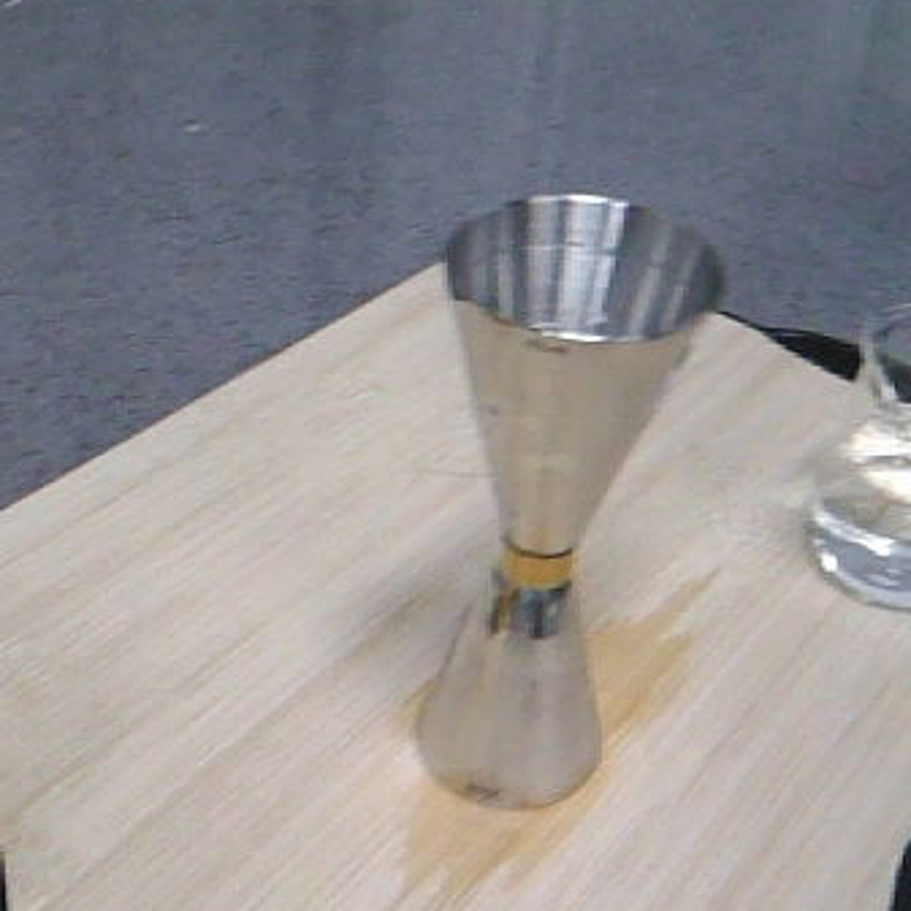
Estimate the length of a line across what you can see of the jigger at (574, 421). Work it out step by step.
True span ≈ 12.2 cm
Edge pixels: (550, 800), (589, 197)
Span in the image = √((589 - 550)² + (800 - 197)²) = 604 px
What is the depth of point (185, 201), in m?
0.505
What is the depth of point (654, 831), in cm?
27.6
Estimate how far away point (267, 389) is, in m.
0.385
